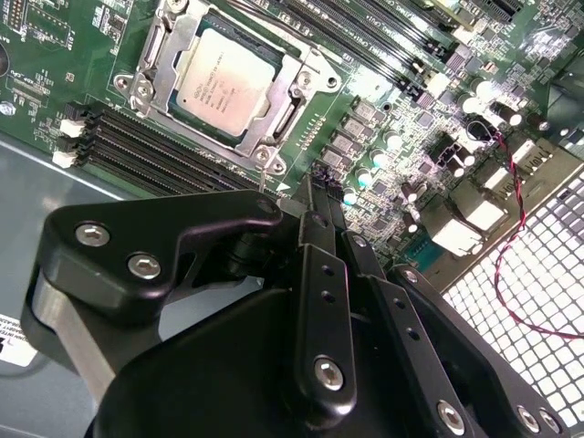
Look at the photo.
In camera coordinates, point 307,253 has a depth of 10 cm.
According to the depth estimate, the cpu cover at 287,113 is 19 cm from the camera.
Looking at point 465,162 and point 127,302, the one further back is point 465,162.
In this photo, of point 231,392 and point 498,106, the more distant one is point 498,106.
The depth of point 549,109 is 19 cm.
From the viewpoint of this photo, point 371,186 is 22 cm away.
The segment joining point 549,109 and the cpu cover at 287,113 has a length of 14 cm.
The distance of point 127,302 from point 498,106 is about 20 cm.
